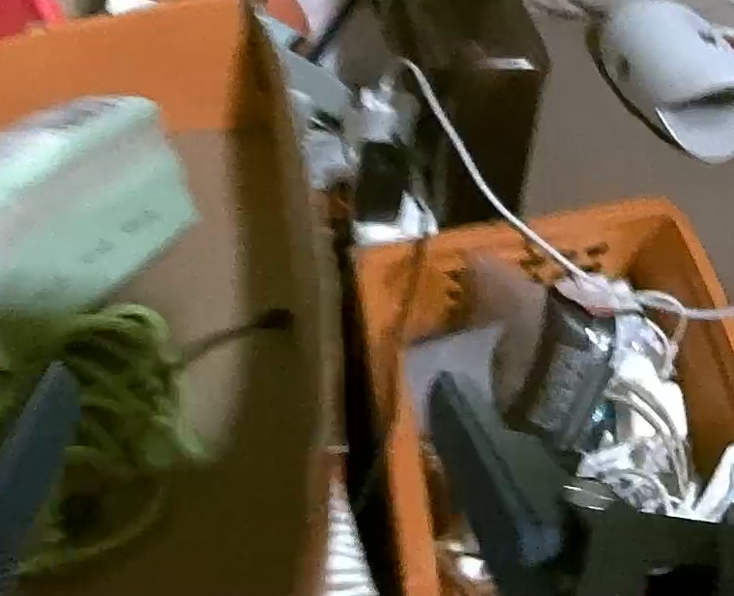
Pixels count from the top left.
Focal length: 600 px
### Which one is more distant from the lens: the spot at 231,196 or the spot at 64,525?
The spot at 231,196.

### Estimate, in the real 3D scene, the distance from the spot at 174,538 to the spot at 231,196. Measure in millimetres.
189 mm.

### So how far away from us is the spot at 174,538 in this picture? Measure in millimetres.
227 mm.

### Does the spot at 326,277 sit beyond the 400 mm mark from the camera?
No.

